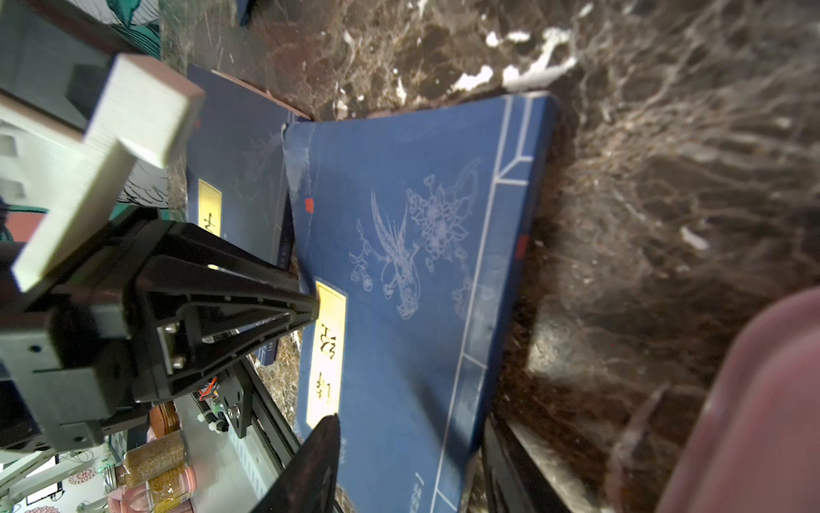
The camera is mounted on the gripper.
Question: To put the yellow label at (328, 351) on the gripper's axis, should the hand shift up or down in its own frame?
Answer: down

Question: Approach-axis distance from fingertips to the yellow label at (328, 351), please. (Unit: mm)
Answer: 63

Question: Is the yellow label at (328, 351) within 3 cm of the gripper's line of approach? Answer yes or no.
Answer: no

